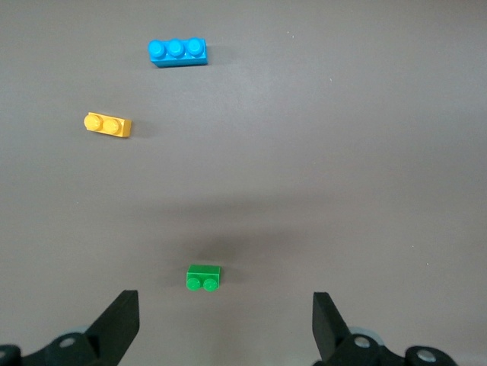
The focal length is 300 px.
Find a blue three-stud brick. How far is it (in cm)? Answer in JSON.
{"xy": [175, 52], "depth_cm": 48.1}
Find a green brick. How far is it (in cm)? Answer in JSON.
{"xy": [203, 276], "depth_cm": 56.4}
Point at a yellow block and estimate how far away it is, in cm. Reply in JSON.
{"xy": [109, 125], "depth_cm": 50.6}
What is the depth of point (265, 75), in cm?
54.4
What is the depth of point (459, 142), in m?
0.576
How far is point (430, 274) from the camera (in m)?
0.622
